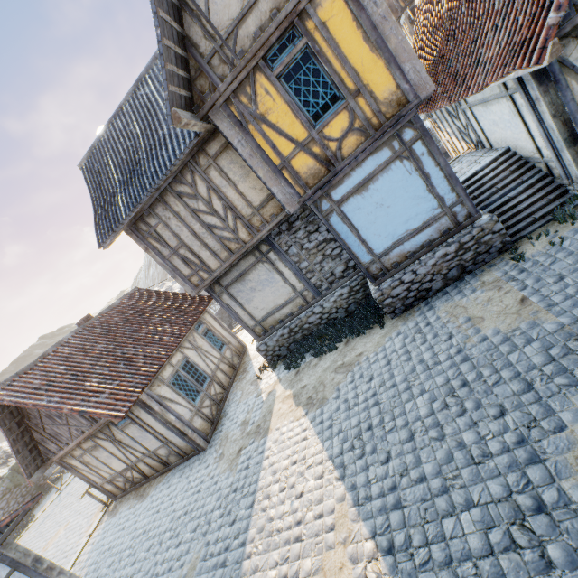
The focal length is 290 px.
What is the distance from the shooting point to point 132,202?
27.5ft

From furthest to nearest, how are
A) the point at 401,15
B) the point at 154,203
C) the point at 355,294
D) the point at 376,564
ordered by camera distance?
1. the point at 401,15
2. the point at 355,294
3. the point at 154,203
4. the point at 376,564

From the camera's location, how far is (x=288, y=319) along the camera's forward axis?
10.5 meters

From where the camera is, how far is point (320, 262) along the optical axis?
9.53 meters

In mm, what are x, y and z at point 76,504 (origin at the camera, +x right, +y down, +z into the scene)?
(-11102, 11244, 15086)

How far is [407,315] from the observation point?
7.76 metres

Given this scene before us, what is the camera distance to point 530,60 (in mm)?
4766

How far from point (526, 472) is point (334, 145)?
265 inches

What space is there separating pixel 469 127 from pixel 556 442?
8959 mm

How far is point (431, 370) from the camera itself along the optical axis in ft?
19.3

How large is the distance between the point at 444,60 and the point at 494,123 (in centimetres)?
259

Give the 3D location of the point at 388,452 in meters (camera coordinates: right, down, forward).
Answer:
(1.79, 2.94, 5.18)

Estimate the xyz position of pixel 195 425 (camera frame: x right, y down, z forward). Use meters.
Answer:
(-3.25, 4.76, 10.05)

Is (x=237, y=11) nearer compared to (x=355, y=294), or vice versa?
(x=237, y=11)

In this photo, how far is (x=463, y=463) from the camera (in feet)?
13.9

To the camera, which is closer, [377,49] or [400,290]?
[377,49]

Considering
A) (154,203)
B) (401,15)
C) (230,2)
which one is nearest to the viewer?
(230,2)

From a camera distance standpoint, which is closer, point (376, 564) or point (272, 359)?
point (376, 564)

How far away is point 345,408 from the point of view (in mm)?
6762

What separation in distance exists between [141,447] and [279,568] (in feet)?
24.2

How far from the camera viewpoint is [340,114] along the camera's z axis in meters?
6.45

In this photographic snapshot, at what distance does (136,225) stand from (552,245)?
10788 millimetres

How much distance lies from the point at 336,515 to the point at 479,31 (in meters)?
10.6
